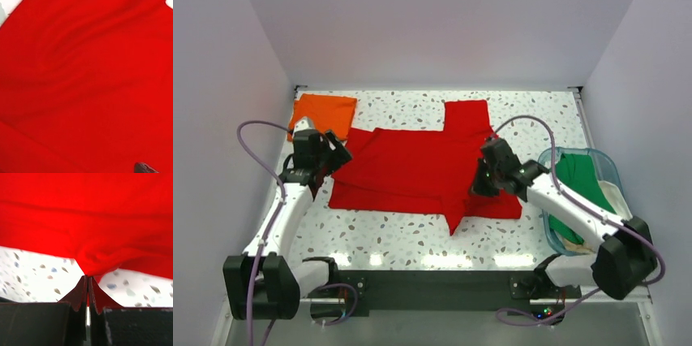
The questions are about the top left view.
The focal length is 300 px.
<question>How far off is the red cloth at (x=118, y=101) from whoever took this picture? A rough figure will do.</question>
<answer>0.32 m</answer>
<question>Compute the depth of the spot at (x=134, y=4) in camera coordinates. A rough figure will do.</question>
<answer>0.33 m</answer>
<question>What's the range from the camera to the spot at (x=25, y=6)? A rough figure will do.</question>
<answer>0.29 m</answer>
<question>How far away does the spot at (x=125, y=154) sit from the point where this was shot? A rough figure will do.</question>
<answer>0.32 m</answer>
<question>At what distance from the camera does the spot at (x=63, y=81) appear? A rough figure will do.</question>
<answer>0.29 m</answer>
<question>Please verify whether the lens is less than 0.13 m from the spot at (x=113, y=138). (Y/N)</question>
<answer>N</answer>
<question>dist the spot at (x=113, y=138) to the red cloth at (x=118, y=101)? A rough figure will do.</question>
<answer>0.04 m</answer>
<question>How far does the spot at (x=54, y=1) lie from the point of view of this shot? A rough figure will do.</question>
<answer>0.30 m</answer>
